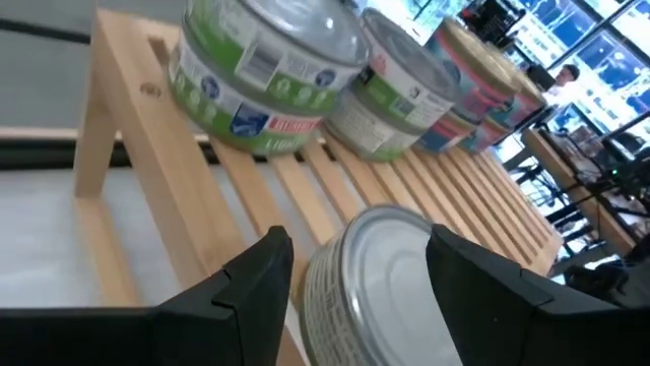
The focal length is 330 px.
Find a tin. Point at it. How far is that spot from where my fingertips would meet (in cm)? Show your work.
Where the fingertips would meet: at (358, 244), depth ≈ 11.0 cm
Tin: at (289, 46), depth ≈ 12.6 cm
Ahead = object depth − fingertip depth = 12.6 − 11.0 = 1.6 cm
Right of the fingertips ≈ -2.5 cm
Down from the fingertips ≈ -7.3 cm
Straight-line distance = √(ahead² + right² + down²) = √(1.6² + (-2.5)² + (-7.3)²) = 7.9 cm
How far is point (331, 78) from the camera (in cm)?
14.3
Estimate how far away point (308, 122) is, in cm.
16.4
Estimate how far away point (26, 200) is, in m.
0.254
